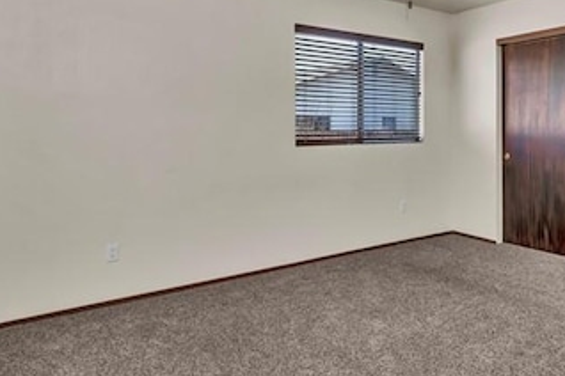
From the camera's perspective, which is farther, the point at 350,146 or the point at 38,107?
the point at 350,146

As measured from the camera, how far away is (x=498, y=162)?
4661 mm

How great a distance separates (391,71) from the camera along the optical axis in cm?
481

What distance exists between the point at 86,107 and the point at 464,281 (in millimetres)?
2872

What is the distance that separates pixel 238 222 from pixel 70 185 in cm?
118

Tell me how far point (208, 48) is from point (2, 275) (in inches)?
74.9

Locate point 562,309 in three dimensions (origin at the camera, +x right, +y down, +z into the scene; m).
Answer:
(1.77, 0.78, 2.99)

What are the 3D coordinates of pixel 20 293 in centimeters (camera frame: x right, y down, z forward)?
(-149, 59, 348)

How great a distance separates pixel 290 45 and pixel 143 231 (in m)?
1.81

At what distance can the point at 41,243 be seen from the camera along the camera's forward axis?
3.50 m

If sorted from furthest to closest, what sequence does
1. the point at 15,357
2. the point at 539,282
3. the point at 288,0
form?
the point at 288,0 > the point at 539,282 > the point at 15,357

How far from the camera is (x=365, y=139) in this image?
469 centimetres

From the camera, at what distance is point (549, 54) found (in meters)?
4.05

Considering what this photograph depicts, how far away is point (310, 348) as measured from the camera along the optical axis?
277cm

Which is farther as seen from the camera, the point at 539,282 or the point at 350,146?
the point at 350,146

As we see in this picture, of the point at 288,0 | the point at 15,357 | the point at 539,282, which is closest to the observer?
the point at 15,357

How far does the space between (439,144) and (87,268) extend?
3.37m

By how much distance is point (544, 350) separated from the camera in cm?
247

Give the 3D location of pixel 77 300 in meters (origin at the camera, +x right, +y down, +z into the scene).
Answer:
(-1.23, 0.68, 3.64)

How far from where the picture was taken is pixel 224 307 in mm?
3499

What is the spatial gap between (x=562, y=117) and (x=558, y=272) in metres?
1.35

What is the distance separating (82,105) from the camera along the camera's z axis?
3516 millimetres

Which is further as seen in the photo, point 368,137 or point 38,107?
point 368,137
